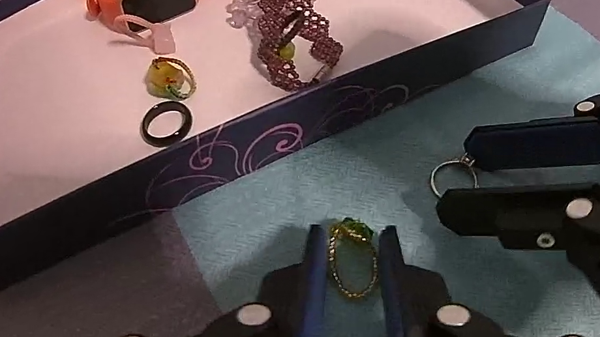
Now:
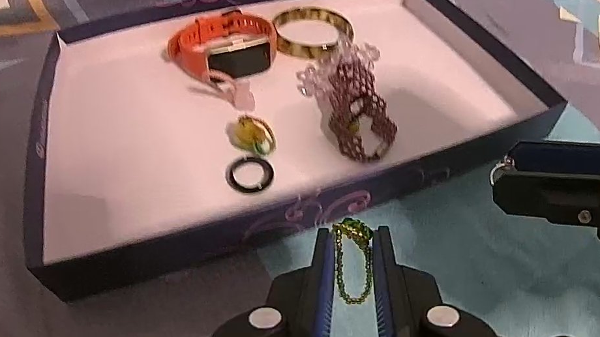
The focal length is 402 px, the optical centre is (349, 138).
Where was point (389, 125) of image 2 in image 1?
[333, 46]
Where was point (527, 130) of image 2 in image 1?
[504, 34]
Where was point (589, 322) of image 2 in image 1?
out of view
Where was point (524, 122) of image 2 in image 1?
[496, 22]
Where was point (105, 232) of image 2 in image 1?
[13, 209]
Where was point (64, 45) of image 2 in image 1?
out of view
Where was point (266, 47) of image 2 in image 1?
out of view
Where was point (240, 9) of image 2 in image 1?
out of view
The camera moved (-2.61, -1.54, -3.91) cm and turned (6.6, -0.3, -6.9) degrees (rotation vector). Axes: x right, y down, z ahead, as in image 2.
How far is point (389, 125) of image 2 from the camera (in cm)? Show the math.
Match in image 1: (333, 46)
Lens distortion: small
Without the rotation = (333, 46) rotated by (-6.6, 0.3, 6.9) degrees = (344, 92)
Disparity in x = 344 - 389 = -45 px
Pixels from centre = 344 - 349 = -5 px
Depth = (focal length · move right - pixels from centre · move ahead) / disparity = (402 · (-2.61) - (-5) · (-3.91)) / (-45) = (-1049.22 - 19.55) / (-45) = -1068.77 / (-45) = 23.8 cm
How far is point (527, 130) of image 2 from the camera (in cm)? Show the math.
Match in image 1: (504, 34)
Lens distortion: too large to triangulate
Depth by eye ≈ 22.0 cm
